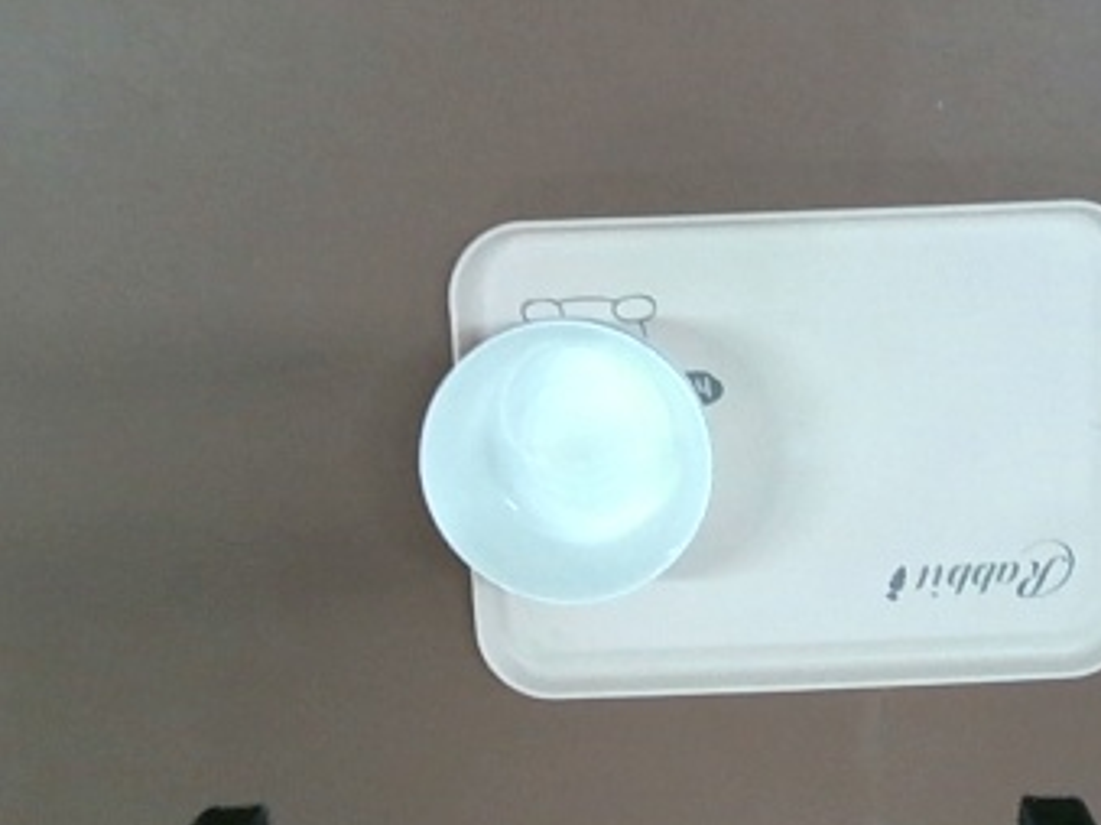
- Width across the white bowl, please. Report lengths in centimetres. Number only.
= 11.9
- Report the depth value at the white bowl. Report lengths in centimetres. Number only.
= 55.5
